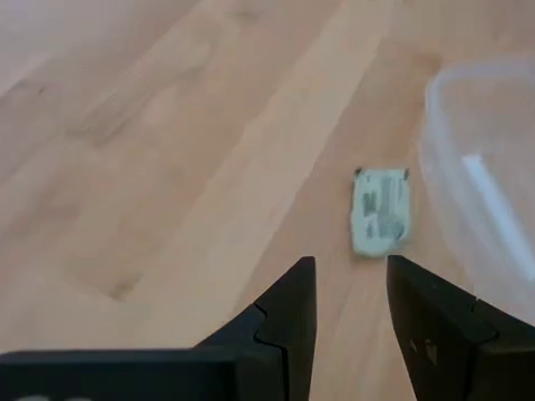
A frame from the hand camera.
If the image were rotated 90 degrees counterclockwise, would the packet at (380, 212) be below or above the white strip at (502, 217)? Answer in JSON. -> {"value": "below"}
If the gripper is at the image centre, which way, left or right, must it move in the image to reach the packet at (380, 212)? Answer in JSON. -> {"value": "right"}
